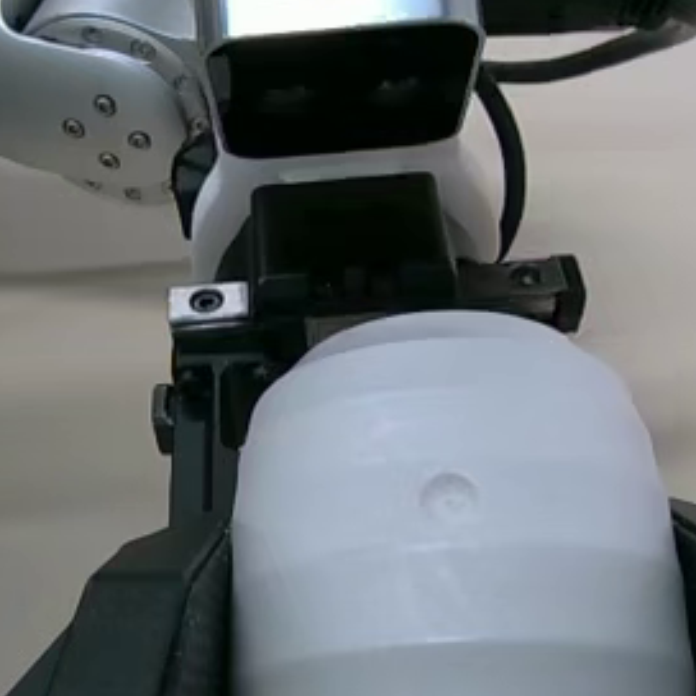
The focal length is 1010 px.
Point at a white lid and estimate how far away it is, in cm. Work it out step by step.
Pixel: (449, 623)
Opposite edges: (234, 680), (691, 655)
Apparent size = sqrt((691 - 234)**2 + (680 - 655)**2) = 458 px
Actual size ~ 3.8 cm
Distance from the camera = focal length * actual size / apparent size = 1010 * 3.8 / 458 = 8.4 cm
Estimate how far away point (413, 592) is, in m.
0.078
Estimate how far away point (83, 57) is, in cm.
23.2
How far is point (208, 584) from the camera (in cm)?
8.0
